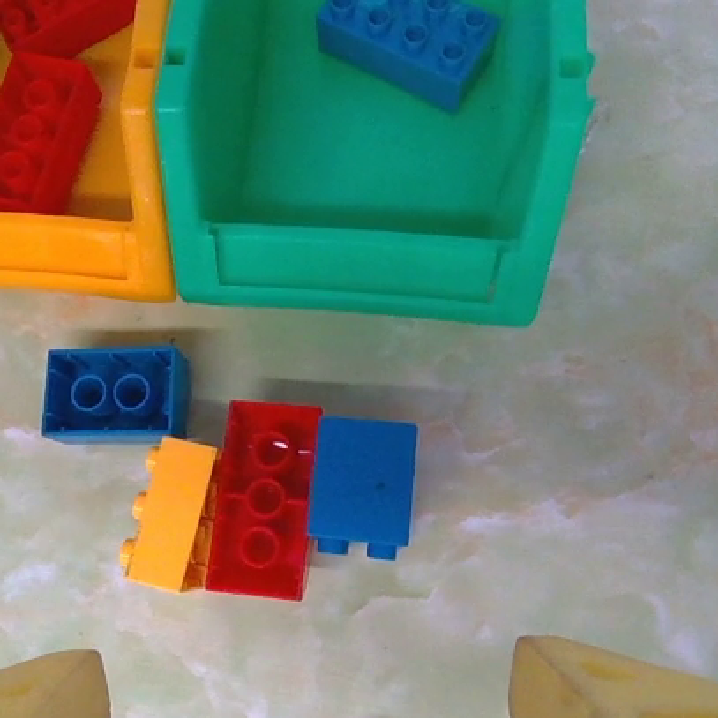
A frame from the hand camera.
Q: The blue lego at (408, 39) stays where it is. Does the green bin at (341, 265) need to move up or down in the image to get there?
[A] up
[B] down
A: A
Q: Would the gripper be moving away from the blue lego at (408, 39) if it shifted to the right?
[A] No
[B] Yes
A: A
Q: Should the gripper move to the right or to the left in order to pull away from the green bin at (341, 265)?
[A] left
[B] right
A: A
